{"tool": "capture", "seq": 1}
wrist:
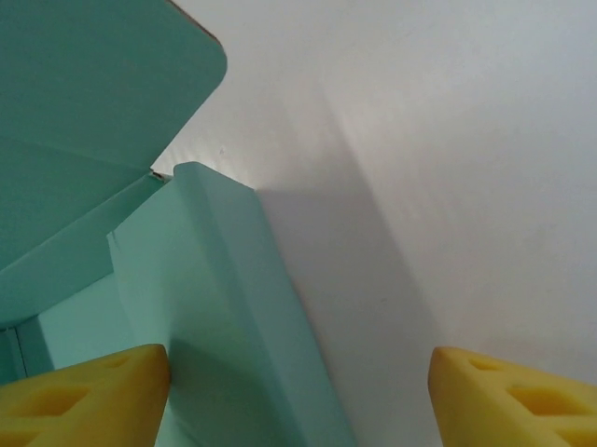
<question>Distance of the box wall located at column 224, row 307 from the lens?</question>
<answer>84 mm</answer>
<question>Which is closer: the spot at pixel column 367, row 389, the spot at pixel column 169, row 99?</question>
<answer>the spot at pixel column 169, row 99</answer>
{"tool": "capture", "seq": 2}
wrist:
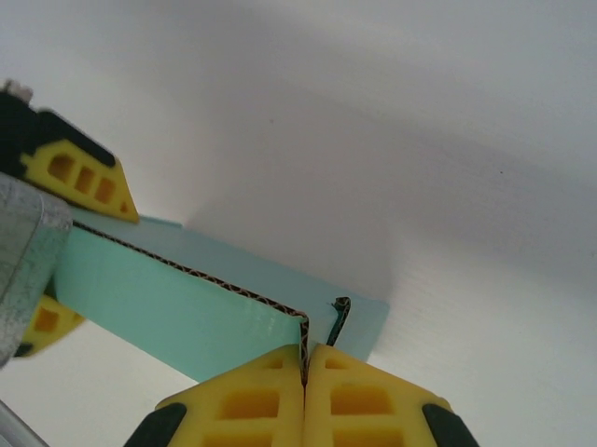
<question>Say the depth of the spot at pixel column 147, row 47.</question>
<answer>282 mm</answer>
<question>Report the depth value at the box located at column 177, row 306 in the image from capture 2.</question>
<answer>114 mm</answer>
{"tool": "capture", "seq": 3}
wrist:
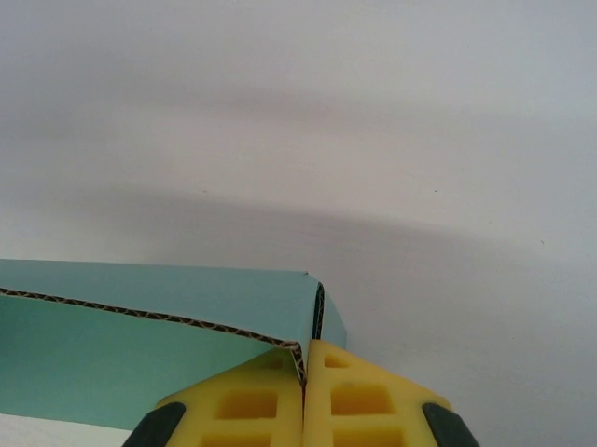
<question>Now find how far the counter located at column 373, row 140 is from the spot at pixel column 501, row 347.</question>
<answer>140 mm</answer>
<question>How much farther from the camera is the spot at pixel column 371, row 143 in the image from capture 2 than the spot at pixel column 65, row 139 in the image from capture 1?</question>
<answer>156 mm</answer>
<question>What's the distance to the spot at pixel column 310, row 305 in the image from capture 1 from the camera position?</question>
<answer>115 mm</answer>
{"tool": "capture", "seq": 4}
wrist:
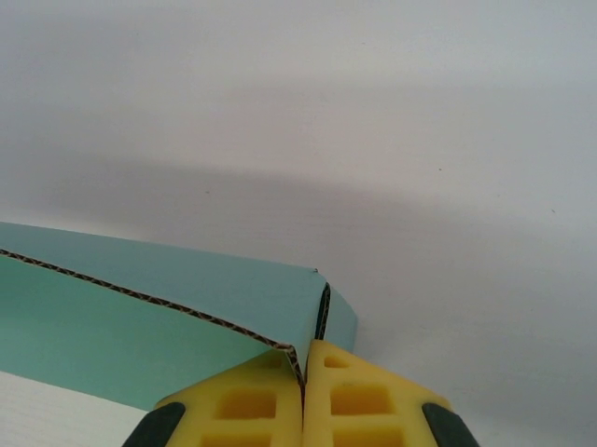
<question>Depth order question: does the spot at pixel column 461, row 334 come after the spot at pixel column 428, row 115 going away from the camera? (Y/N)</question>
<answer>N</answer>
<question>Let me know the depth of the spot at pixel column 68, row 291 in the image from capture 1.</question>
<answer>149 mm</answer>
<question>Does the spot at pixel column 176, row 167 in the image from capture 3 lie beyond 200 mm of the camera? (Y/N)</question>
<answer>Y</answer>
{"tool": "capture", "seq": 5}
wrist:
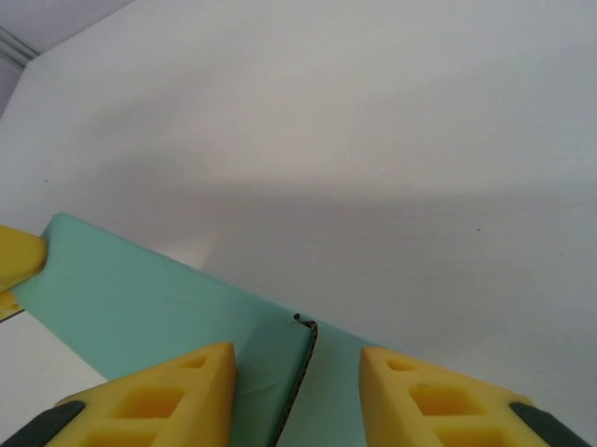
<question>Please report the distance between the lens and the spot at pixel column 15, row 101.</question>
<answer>589 mm</answer>
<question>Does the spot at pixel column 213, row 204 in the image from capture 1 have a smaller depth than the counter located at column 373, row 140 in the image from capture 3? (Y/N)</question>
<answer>Y</answer>
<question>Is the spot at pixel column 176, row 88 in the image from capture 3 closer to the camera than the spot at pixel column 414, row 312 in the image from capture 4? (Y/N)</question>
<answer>N</answer>
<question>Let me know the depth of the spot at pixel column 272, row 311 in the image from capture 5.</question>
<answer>105 mm</answer>
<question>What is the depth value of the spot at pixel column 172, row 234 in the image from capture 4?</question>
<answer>233 mm</answer>
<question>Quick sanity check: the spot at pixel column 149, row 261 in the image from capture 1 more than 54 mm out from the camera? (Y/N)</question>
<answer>Y</answer>
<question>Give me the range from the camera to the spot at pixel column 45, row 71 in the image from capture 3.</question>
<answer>322 mm</answer>
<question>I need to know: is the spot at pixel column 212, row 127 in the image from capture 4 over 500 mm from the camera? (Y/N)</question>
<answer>N</answer>
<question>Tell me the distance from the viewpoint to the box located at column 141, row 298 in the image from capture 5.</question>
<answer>131 mm</answer>
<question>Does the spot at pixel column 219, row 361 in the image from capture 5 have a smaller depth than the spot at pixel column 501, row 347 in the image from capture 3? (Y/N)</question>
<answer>Y</answer>
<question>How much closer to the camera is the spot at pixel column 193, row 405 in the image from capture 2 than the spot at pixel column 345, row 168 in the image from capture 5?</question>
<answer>158 mm</answer>
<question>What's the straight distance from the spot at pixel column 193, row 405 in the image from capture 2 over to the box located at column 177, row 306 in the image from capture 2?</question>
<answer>55 mm</answer>
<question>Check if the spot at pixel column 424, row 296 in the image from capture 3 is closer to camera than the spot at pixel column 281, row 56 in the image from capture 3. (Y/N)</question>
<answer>Y</answer>
